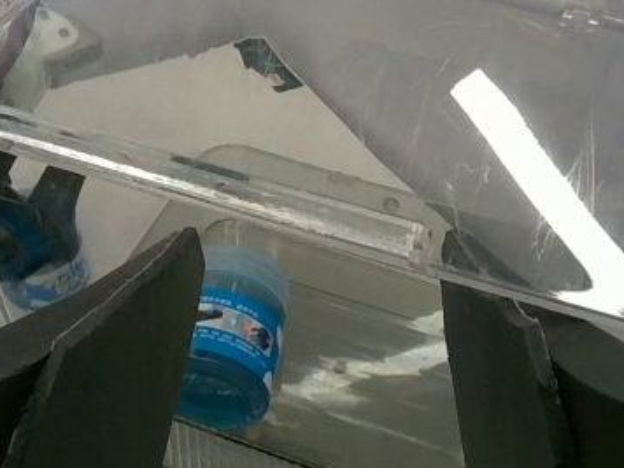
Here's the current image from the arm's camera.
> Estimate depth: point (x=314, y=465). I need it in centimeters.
About 30.1 cm
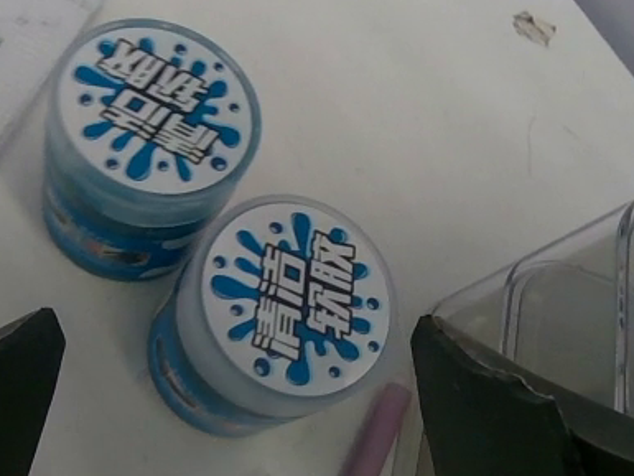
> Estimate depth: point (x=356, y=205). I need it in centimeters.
About 29.4 cm
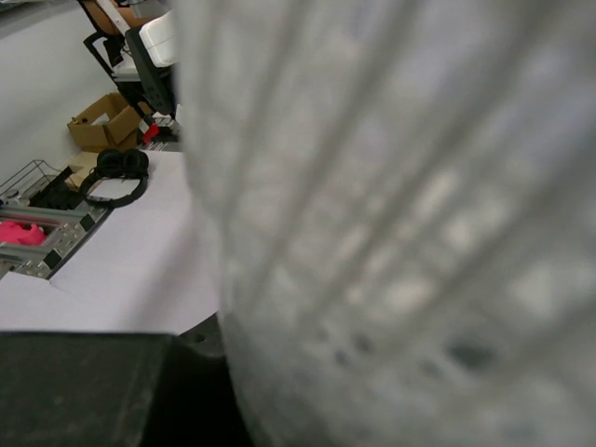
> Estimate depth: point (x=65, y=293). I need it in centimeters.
About 68.0 cm
